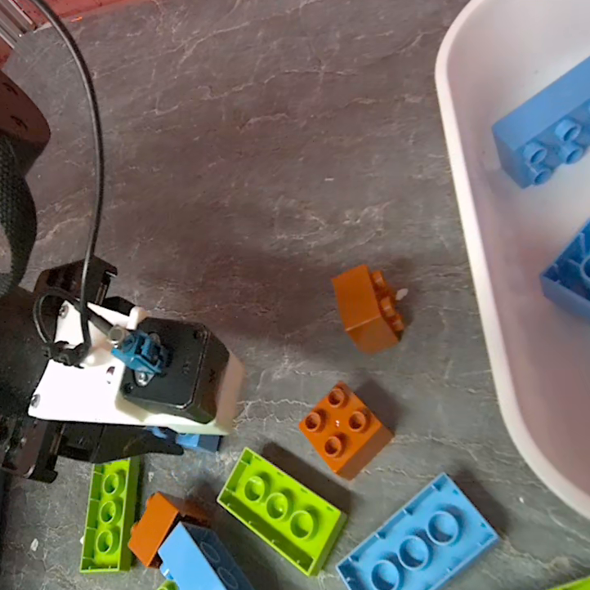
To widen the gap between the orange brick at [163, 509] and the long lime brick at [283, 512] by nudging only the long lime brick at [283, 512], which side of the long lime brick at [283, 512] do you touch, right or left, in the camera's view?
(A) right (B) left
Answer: (B)
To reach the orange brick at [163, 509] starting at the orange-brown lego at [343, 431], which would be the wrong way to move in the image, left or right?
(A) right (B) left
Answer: (A)
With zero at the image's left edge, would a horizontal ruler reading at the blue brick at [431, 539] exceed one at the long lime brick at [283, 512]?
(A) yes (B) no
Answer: (A)
